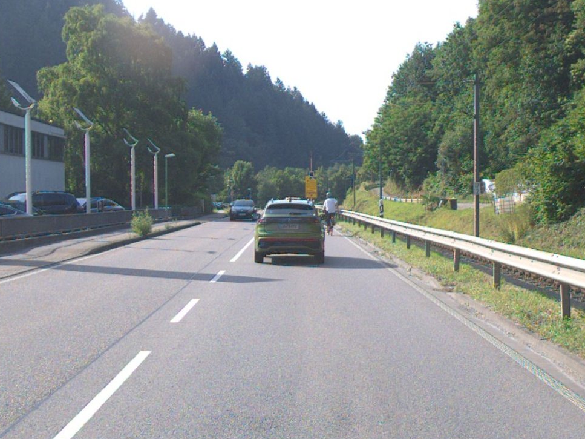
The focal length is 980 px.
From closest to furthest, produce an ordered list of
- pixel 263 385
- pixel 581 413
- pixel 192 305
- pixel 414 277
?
pixel 581 413, pixel 263 385, pixel 192 305, pixel 414 277

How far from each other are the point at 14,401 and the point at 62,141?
62953mm

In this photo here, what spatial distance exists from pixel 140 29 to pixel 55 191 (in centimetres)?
1797

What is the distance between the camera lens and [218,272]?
66.8 ft

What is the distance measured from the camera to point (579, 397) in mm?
7623

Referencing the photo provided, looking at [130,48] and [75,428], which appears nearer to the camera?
[75,428]

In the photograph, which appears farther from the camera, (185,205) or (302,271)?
(185,205)

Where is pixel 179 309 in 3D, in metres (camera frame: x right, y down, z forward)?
(-1.58, 1.19, 13.72)

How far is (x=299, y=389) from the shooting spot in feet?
26.4

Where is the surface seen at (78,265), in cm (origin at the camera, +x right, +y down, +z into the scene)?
(-481, 99, 2222)

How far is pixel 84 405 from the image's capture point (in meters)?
7.35

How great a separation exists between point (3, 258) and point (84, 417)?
18.0 m

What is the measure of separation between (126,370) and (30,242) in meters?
20.2

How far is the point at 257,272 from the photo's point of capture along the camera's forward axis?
2052cm

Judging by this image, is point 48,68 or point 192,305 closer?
point 192,305

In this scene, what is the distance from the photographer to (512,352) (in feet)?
32.2

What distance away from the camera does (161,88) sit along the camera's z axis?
76768 mm

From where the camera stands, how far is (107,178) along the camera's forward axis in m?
74.7

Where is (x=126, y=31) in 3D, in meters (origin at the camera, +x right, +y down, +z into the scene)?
(-12.65, -13.62, 74.54)

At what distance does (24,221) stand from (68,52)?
50.2 m

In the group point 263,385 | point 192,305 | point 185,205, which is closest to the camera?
point 263,385

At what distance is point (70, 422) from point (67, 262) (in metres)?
16.7

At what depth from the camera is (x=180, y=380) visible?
328 inches
